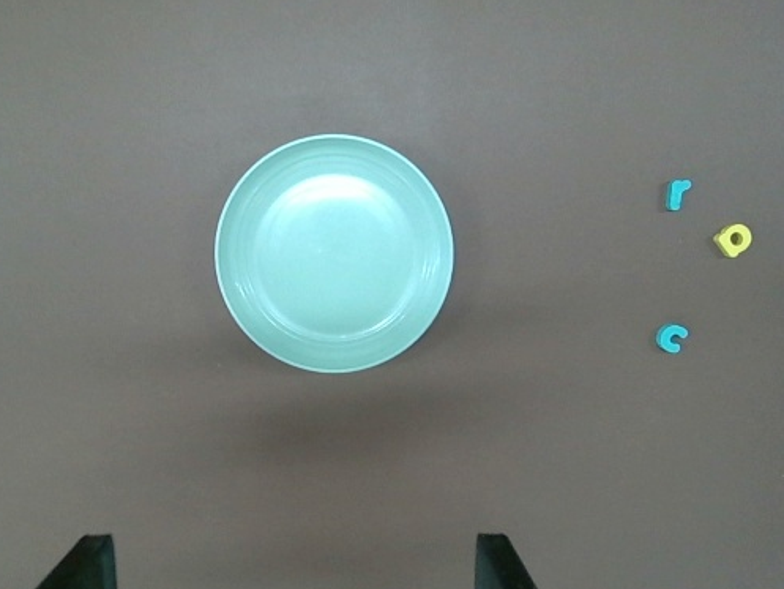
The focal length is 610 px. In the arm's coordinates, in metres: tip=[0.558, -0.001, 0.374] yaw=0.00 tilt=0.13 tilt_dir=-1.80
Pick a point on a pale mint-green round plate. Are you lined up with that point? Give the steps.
Pale mint-green round plate: at (333, 237)
Going straight down, the gripper lands at: (336, 296)
Offset right in the image ≈ -0.002 m
Offset up in the image ≈ 0.051 m
Image right, in the arm's axes = (cos(yaw), sin(yaw)) = (cos(0.00), sin(0.00)) = (1.000, 0.000)
Image up, in the arm's axes = (-sin(yaw), cos(yaw)) = (0.000, 1.000)
Move = offset right × image right + offset up × image up = -0.002 × (1.000, 0.000) + 0.051 × (0.000, 1.000) = (-0.002, 0.051) m
Target = tip + move = (0.558, -0.001) + (-0.002, 0.051) = (0.556, 0.050) m
Distance to move = √((-0.002)² + 0.051²) = 0.051 m
Lined up (within 0.02 m)? 0.051 ≥ 0.02, so no
